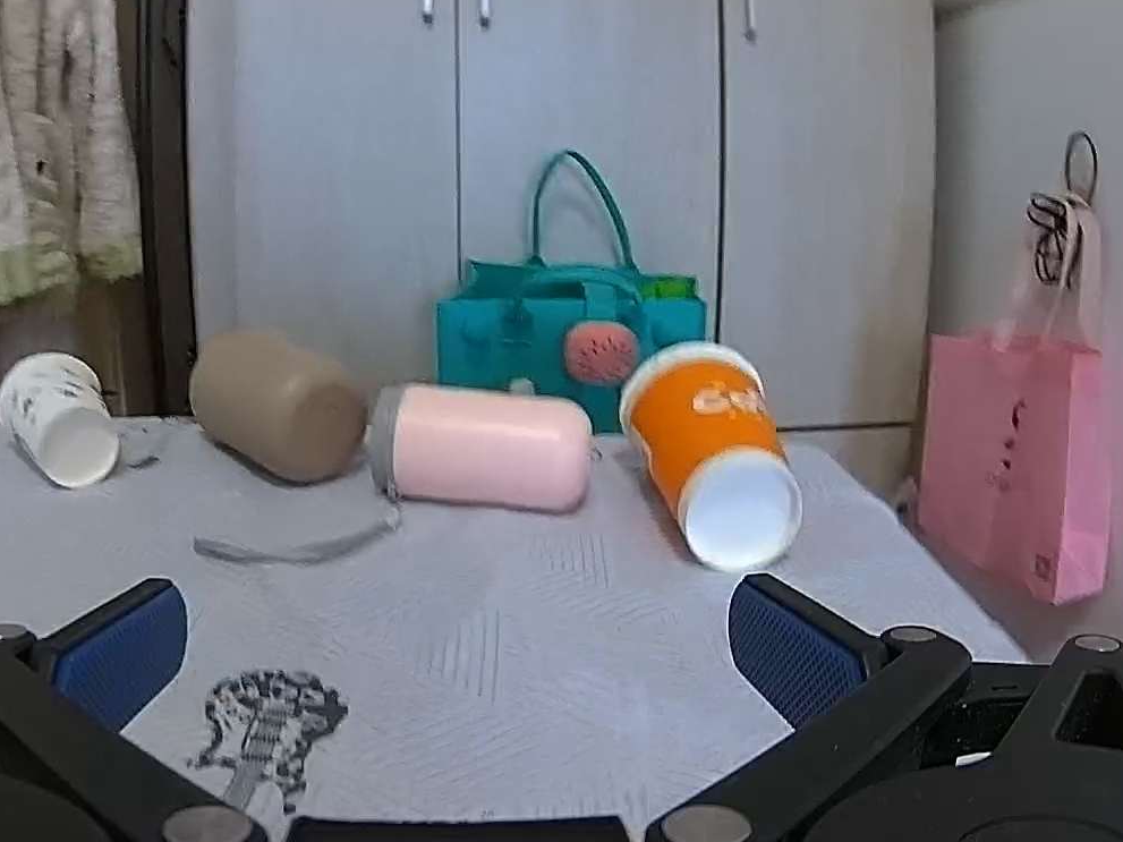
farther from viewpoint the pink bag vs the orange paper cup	the pink bag
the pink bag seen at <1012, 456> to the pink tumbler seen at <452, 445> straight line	73 cm
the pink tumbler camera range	44 cm
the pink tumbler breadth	6 cm
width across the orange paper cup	7 cm
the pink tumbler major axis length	12 cm
